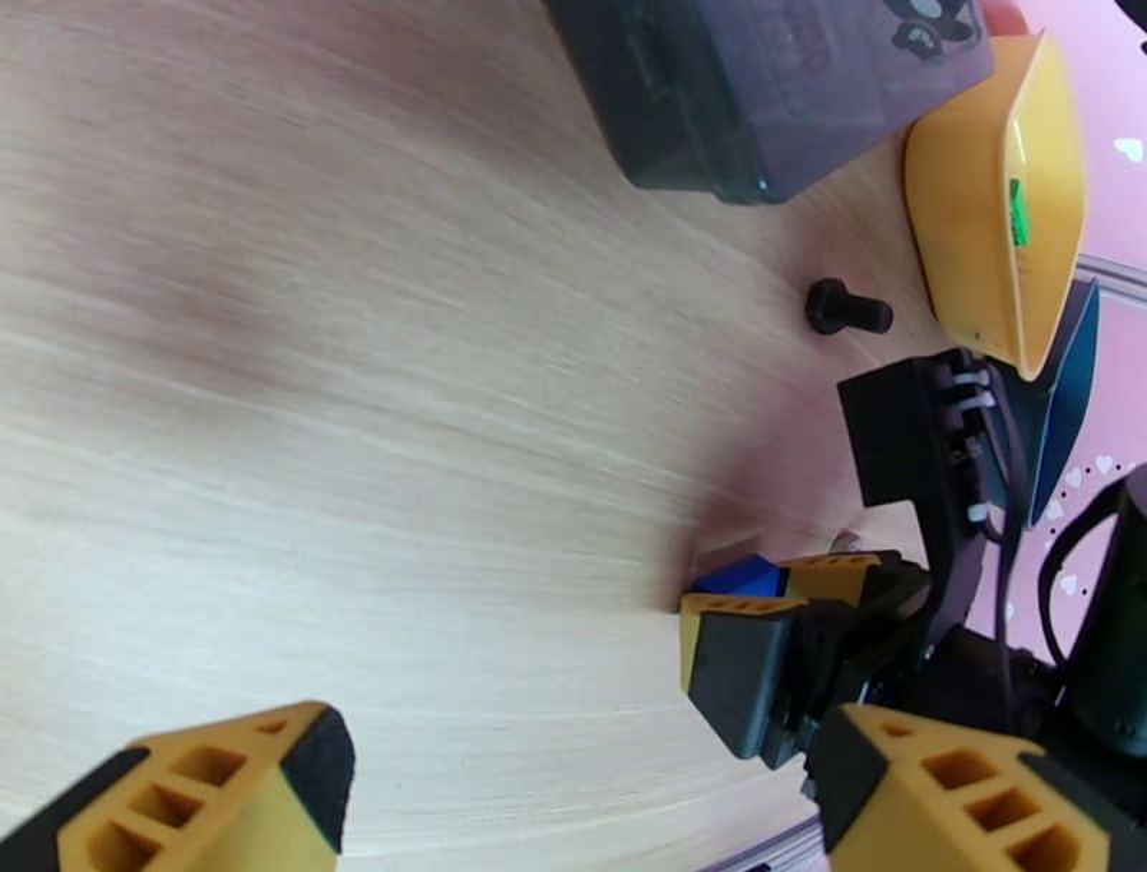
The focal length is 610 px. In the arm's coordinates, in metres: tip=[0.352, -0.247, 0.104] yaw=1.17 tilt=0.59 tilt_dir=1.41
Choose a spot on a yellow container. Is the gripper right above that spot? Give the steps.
Yellow container: at (997, 247)
Going straight down, the gripper lands at: (399, 523)
Gap right in the image ≈ 0.242 m
Gap up in the image ≈ 0.093 m
Image right, in the arm's axes = (cos(yaw), sin(yaw)) = (cos(1.17), sin(1.17)) = (0.390, 0.921)
Image up, in the arm's axes = (-sin(yaw), cos(yaw)) = (-0.921, 0.390)
Move = gap right × image right + gap up × image up = 0.242 × (0.390, 0.921) + 0.093 × (-0.921, 0.390) = (0.009, 0.259) m
Goal = tip + move = (0.352, -0.247) + (0.009, 0.259) = (0.361, 0.012) m
Distance to move = √(0.009² + 0.259²) = 0.259 m
Lined up (within 0.02 m)? 0.259 ≥ 0.02, so no
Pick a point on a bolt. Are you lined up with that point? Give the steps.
Bolt: at (833, 310)
Going straight down, the gripper lands at: (399, 523)
Gap right in the image ≈ 0.172 m
Gap up in the image ≈ 0.053 m
Image right, in the arm's axes = (cos(yaw), sin(yaw)) = (cos(1.17), sin(1.17)) = (0.390, 0.921)
Image up, in the arm's axes = (-sin(yaw), cos(yaw)) = (-0.921, 0.390)
Move = gap right × image right + gap up × image up = 0.172 × (0.390, 0.921) + 0.053 × (-0.921, 0.390) = (0.018, 0.179) m
Goal = tip + move = (0.352, -0.247) + (0.018, 0.179) = (0.370, -0.068) m
Distance to move = √(0.018² + 0.179²) = 0.180 m
Lined up (within 0.02 m)? 0.180 ≥ 0.02, so no
